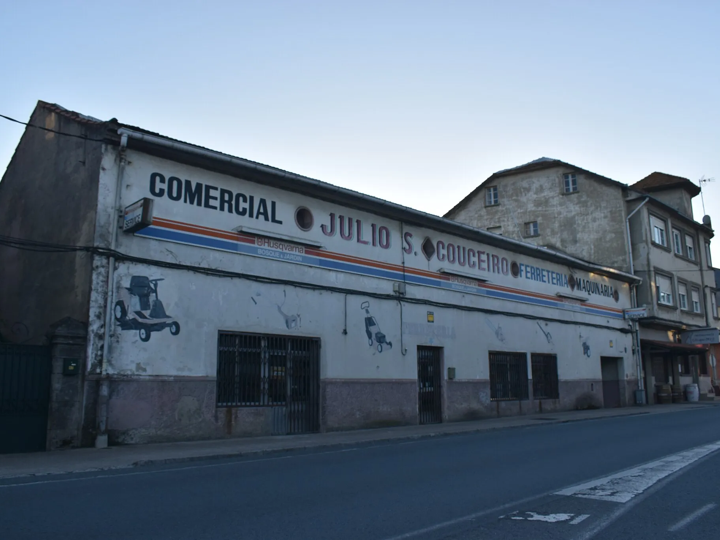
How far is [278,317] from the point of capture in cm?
1507

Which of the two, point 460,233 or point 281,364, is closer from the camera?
point 281,364

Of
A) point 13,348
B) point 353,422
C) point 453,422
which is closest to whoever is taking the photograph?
point 13,348

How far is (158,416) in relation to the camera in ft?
41.0

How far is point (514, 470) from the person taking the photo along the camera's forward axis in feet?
29.0

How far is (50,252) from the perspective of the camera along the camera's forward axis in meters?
13.6

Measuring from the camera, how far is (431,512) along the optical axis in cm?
614

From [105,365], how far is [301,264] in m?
5.46

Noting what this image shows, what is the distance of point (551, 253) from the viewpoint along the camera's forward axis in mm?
25342

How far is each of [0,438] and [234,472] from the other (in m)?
4.83

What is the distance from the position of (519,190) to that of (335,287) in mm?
21382

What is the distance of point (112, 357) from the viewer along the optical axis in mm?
12082

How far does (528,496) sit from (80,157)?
11368 mm

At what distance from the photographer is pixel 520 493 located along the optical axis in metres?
7.11

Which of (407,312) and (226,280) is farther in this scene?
(407,312)

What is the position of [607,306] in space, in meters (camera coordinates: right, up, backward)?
(11.47, -1.71, -29.40)

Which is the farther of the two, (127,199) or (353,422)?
(353,422)

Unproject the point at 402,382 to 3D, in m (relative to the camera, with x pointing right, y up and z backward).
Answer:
(1.20, -3.19, -17.99)

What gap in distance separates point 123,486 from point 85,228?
21.6 ft

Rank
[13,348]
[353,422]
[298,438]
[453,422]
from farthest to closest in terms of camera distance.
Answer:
[453,422], [353,422], [298,438], [13,348]

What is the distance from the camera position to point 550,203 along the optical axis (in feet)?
112

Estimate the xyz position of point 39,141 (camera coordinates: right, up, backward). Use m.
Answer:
(-7.96, 3.19, -15.92)

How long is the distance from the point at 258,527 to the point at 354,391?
11115 mm
